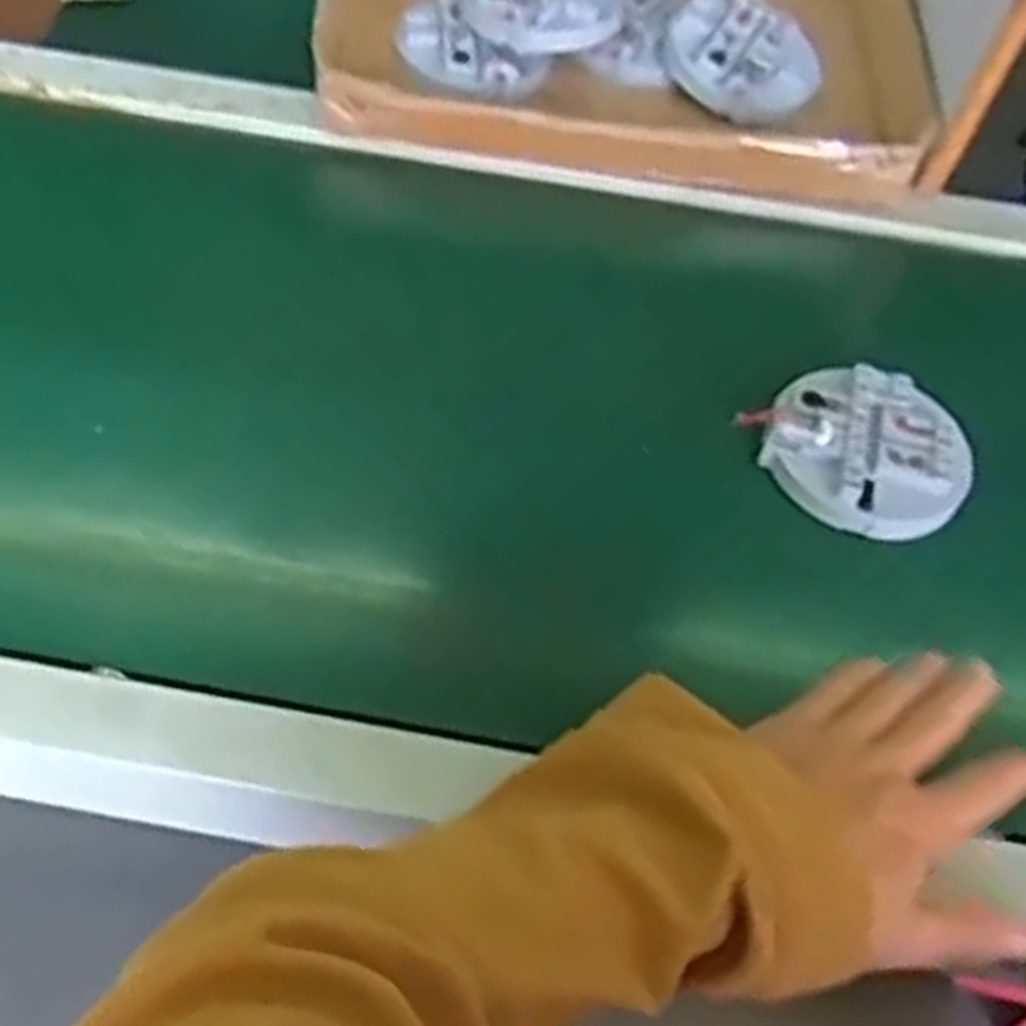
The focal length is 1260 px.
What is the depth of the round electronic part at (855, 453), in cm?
66.4
